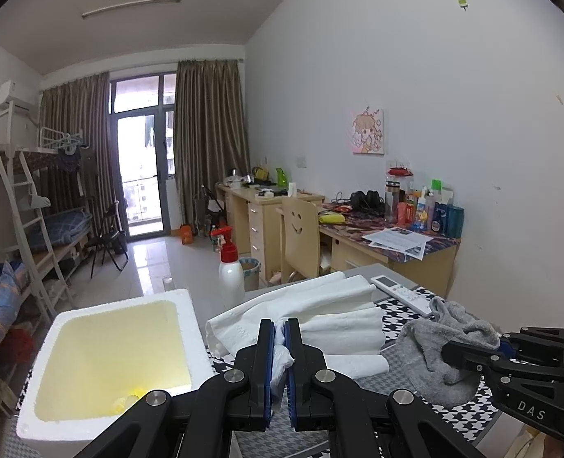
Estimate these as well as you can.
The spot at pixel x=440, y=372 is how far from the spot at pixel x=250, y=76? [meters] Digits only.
4.08
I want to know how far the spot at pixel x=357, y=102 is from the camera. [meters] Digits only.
1.58
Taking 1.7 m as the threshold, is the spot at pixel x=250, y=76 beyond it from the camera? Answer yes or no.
Yes.
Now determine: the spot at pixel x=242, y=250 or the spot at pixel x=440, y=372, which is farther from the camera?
spot at pixel x=242, y=250
